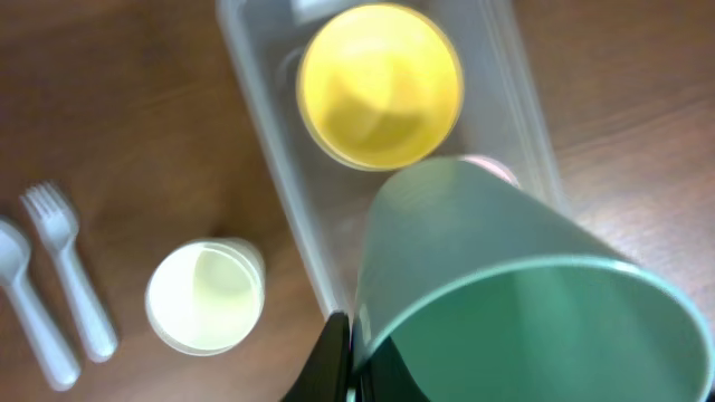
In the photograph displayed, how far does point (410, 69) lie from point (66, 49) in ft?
0.978

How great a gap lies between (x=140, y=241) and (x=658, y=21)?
0.553m

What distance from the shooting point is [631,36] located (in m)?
0.365

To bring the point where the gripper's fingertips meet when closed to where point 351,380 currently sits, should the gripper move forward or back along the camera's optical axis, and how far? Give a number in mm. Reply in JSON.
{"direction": "back", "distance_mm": 24}

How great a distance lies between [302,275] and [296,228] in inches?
1.78

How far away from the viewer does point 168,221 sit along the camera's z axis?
1.079 feet

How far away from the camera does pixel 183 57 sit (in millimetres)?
321

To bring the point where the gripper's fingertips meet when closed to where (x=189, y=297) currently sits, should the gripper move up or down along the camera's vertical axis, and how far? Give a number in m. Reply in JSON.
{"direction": "down", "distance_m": 0.043}

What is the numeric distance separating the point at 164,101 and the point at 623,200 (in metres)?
0.463

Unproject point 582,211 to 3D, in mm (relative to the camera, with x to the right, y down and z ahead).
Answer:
(231, 10, 372)

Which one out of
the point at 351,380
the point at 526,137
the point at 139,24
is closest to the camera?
the point at 351,380

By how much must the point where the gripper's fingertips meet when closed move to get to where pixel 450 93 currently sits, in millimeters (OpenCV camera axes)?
(72, -118, 185)

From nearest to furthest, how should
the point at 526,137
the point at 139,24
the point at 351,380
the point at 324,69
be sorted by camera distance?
the point at 351,380 < the point at 324,69 < the point at 139,24 < the point at 526,137

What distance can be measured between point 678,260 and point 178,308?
1.629 ft

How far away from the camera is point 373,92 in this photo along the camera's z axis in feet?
1.035

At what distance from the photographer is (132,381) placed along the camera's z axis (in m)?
0.334

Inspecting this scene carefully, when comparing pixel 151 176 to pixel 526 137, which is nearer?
pixel 151 176

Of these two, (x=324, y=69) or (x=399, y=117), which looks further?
(x=399, y=117)

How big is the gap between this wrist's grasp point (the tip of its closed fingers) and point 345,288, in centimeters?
26.0

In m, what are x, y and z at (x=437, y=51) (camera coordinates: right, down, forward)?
(0.060, -0.115, 0.277)

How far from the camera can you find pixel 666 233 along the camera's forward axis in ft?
1.260

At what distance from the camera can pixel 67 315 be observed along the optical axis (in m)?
0.324

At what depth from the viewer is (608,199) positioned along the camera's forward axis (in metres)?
0.374

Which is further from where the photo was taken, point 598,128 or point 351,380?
point 598,128

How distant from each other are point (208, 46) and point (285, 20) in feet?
0.239

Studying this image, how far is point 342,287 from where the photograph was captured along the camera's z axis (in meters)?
0.350

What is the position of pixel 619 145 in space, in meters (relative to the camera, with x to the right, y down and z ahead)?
(0.270, -0.058, 0.372)
